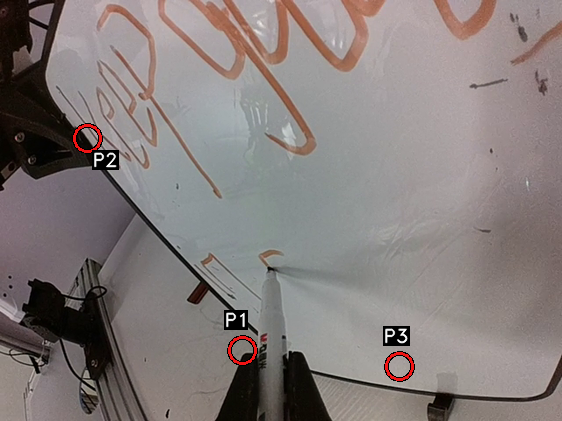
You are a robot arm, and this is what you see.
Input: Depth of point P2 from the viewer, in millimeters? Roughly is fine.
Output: Roughly 142 mm from the viewpoint.
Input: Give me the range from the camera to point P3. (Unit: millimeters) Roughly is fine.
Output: Maybe 157 mm.
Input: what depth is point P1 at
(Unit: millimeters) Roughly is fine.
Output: That's 297 mm.
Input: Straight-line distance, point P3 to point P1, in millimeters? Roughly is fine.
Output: I'd say 185 mm.
